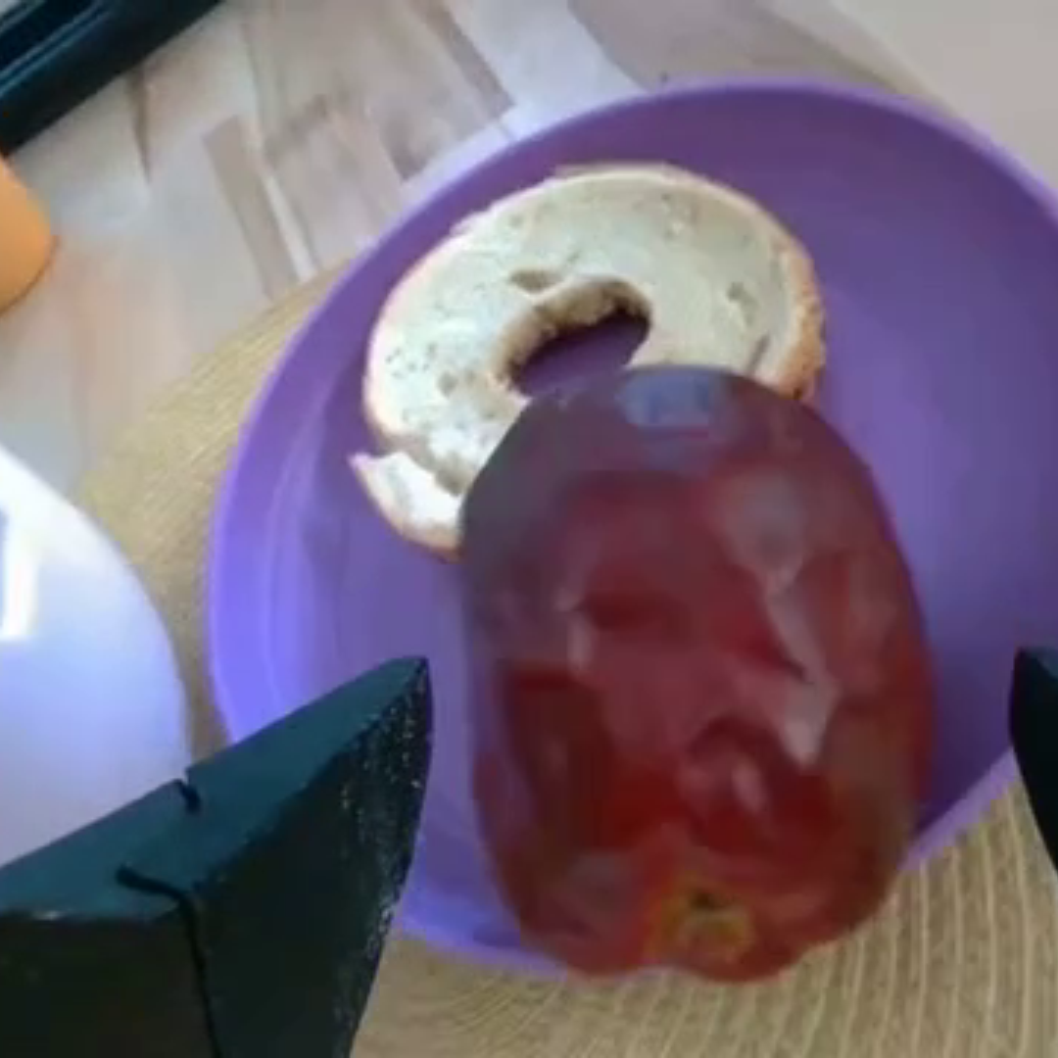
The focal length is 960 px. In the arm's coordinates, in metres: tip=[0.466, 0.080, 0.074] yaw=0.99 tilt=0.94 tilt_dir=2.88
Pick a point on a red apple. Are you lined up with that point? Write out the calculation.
Red apple: pixel (703, 677)
Spot straight below the gripper: (729, 694)
Gap right in the image: about -0.002 m
Gap up in the image: about 0.002 m
Image right, in the arm's axes = (cos(yaw), sin(yaw)) = (cos(0.99), sin(0.99)) = (0.549, 0.836)
Image up, in the arm's axes = (-sin(yaw), cos(yaw)) = (-0.836, 0.549)
Move = gap right * image right + gap up * image up = -0.002 * (0.549, 0.836) + 0.002 * (-0.836, 0.549) = (-0.003, -0.001) m
New position = tip + move = (0.466, 0.080) + (-0.003, -0.001) = (0.463, 0.079) m
Length of the move = sqrt((-0.003)^2 + (-0.001)^2) = 0.003 m
Lined up (within 0.02 m)? 0.003 < 0.02, so yes
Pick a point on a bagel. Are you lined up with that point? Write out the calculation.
Bagel: pixel (586, 295)
Spot straight below the gripper: (729, 694)
Gap right in the image: about -0.046 m
Gap up in the image: about 0.121 m
Image right, in the arm's axes = (cos(yaw), sin(yaw)) = (cos(0.99), sin(0.99)) = (0.549, 0.836)
Image up, in the arm's axes = (-sin(yaw), cos(yaw)) = (-0.836, 0.549)
Move = gap right * image right + gap up * image up = -0.046 * (0.549, 0.836) + 0.121 * (-0.836, 0.549) = (-0.126, 0.028) m
New position = tip + move = (0.466, 0.080) + (-0.126, 0.028) = (0.340, 0.108) m
Length of the move = sqrt((-0.126)^2 + 0.028^2) = 0.129 m
Lined up (within 0.02 m)? 0.129 >= 0.02, so no
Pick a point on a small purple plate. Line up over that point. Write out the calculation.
Small purple plate: pixel (997, 383)
Spot straight below the gripper: (729, 694)
Gap right in the image: about 0.038 m
Gap up in the image: about 0.077 m
Image right, in the arm's axes = (cos(yaw), sin(yaw)) = (cos(0.99), sin(0.99)) = (0.549, 0.836)
Image up, in the arm's axes = (-sin(yaw), cos(yaw)) = (-0.836, 0.549)
Move = gap right * image right + gap up * image up = 0.038 * (0.549, 0.836) + 0.077 * (-0.836, 0.549) = (-0.044, 0.074) m
New position = tip + move = (0.466, 0.080) + (-0.044, 0.074) = (0.422, 0.154) m
Length of the move = sqrt((-0.044)^2 + 0.074^2) = 0.086 m
Lined up already (within 0.02 m)? 0.086 >= 0.02, so no
